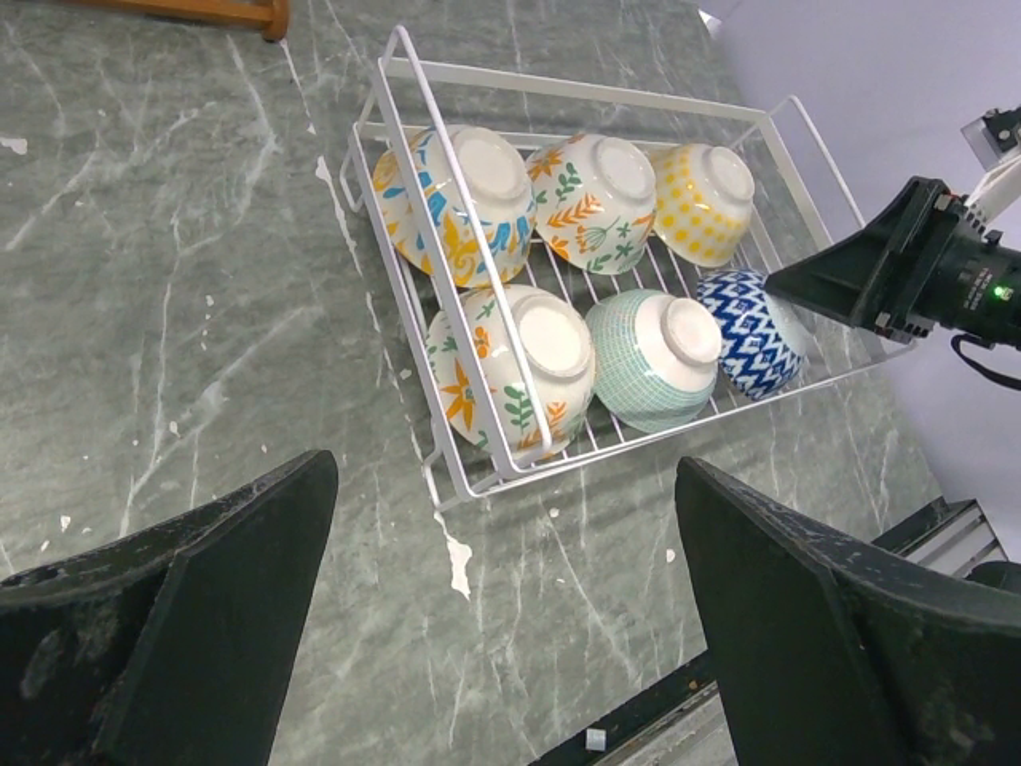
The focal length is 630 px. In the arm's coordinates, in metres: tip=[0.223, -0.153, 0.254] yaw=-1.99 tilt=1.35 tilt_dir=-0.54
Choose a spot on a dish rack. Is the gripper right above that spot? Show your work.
Dish rack: at (458, 471)
Spot straight below the gripper: (299, 587)
Error right in the image ≈ 0.068 m
Error up in the image ≈ 0.063 m
Image right, in the arm's axes = (cos(yaw), sin(yaw)) = (cos(-1.99), sin(-1.99)) = (-0.407, -0.913)
Image up, in the arm's axes = (-sin(yaw), cos(yaw)) = (0.913, -0.407)
Move = error right × image right + error up × image up = 0.068 × (-0.407, -0.913) + 0.063 × (0.913, -0.407) = (0.030, -0.088) m
Target = tip + move = (0.223, -0.153) + (0.030, -0.088) = (0.253, -0.241) m
Length of the move = √(0.030² + (-0.088)²) = 0.093 m
Lined up (within 0.02 m)? 0.093 ≥ 0.02, so no
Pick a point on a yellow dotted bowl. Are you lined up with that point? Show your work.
Yellow dotted bowl: at (704, 182)
Spot straight below the gripper: (299, 587)
Error right in the image ≈ 0.257 m
Error up in the image ≈ 0.331 m
Image right, in the arm's axes = (cos(yaw), sin(yaw)) = (cos(-1.99), sin(-1.99)) = (-0.407, -0.913)
Image up, in the arm's axes = (-sin(yaw), cos(yaw)) = (0.913, -0.407)
Move = error right × image right + error up × image up = 0.257 × (-0.407, -0.913) + 0.331 × (0.913, -0.407) = (0.198, -0.369) m
Target = tip + move = (0.223, -0.153) + (0.198, -0.369) = (0.421, -0.522) m
Length of the move = √(0.198² + (-0.369)²) = 0.419 m
Lined up (within 0.02 m)? 0.419 ≥ 0.02, so no
